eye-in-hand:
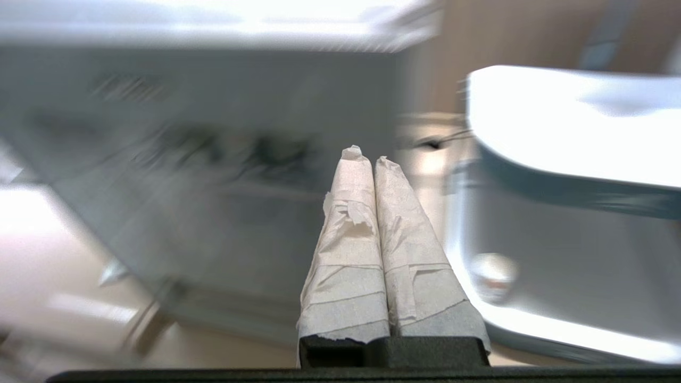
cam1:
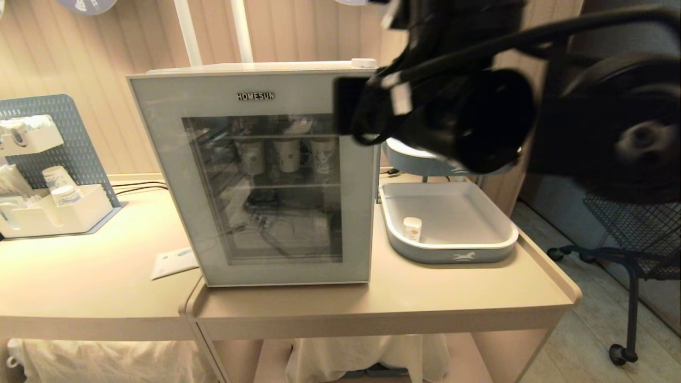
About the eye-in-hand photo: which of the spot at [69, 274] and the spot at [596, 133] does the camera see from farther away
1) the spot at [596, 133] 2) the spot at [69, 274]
2
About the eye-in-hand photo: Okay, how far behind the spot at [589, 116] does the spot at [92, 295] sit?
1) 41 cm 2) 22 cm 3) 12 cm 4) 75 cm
3
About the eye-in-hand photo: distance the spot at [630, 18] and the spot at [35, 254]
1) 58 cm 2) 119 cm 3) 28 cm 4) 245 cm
2
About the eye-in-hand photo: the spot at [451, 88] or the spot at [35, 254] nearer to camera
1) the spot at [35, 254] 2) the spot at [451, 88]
1
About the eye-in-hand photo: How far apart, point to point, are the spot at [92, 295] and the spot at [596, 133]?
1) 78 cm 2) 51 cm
1
